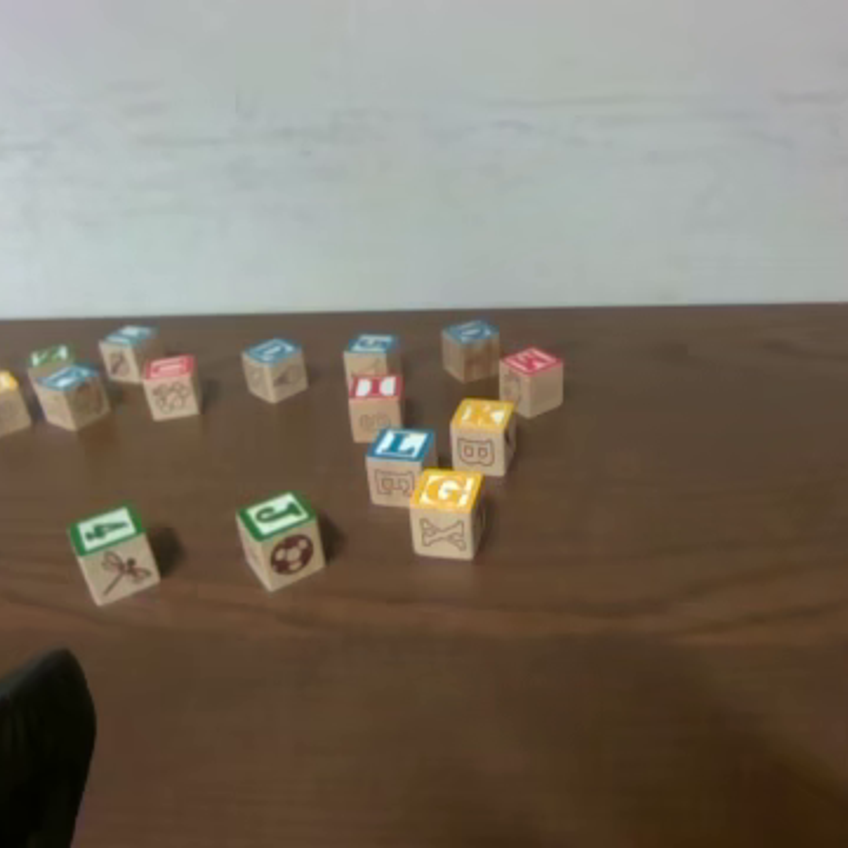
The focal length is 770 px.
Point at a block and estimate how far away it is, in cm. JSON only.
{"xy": [276, 521], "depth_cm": 34.9}
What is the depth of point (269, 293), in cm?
62.7
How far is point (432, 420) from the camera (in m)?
0.47
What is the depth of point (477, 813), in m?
0.26
